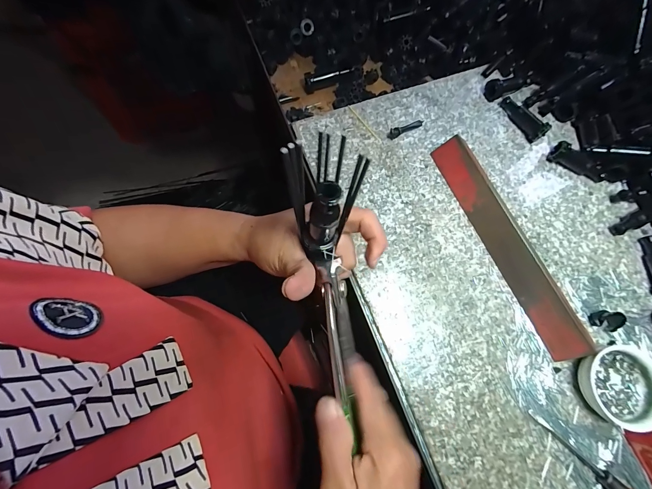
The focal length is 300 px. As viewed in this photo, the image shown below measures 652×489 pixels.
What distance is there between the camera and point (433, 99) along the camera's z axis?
39.6 centimetres

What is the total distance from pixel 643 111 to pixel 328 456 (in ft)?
1.619

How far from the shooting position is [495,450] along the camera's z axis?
0.934 feet

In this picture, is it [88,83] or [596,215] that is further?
[88,83]

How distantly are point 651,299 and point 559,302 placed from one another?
0.134m

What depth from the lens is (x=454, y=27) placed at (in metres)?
0.416

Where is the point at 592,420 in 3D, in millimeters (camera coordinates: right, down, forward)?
(262, 173, 297)

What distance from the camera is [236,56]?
426 millimetres

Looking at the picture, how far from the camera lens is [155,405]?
200 mm

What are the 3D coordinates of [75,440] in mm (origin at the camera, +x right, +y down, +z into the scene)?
(-129, 101, 155)

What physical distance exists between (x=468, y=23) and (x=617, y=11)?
197 millimetres

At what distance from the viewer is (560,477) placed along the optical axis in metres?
0.281

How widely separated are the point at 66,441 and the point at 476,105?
19.65 inches

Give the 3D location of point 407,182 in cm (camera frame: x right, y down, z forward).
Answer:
(9.7, -7.4, 35.8)

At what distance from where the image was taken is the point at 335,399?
206 mm

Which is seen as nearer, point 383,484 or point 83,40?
point 383,484

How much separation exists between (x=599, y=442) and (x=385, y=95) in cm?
44.0

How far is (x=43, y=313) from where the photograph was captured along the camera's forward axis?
0.601 ft

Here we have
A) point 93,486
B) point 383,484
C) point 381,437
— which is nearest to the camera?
point 93,486

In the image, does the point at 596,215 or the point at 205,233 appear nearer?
the point at 205,233

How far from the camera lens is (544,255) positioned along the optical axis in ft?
1.123

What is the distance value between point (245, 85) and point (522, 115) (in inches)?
14.80

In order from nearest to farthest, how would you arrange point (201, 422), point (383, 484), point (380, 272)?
point (383, 484), point (201, 422), point (380, 272)
